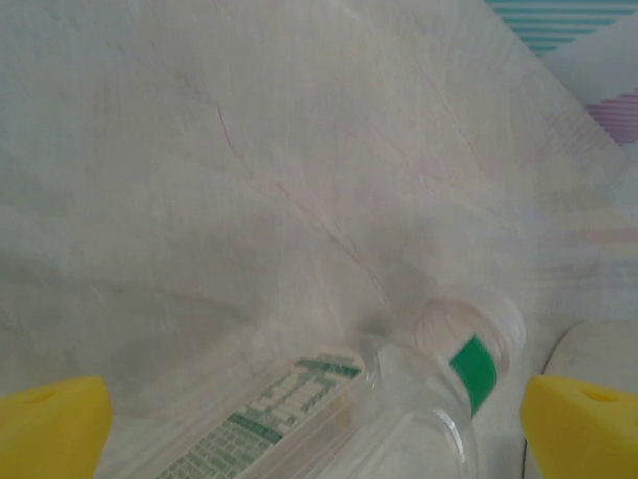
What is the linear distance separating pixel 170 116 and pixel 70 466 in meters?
0.100

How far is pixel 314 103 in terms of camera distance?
0.559 feet

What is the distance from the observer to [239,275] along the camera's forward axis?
142mm

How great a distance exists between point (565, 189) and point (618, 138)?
163 millimetres

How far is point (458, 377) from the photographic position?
13.2 cm

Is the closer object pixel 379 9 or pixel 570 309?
pixel 379 9

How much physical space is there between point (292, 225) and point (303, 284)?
0.90 inches

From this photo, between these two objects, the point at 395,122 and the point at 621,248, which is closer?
the point at 395,122

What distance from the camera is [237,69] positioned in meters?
0.150

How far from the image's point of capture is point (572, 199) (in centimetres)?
32.0

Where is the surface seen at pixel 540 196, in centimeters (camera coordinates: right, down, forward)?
(15.4, -3.0, 28.8)

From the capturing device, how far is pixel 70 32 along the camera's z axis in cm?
11.7

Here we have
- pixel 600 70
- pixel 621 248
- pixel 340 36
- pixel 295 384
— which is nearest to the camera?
pixel 295 384

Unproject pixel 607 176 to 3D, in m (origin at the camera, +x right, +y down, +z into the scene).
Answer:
(0.258, -0.056, 0.370)

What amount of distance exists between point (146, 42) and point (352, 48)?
9.4 cm

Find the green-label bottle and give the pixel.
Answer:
(402, 409)

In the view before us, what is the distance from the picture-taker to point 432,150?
0.711 ft

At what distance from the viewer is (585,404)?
7.5 centimetres
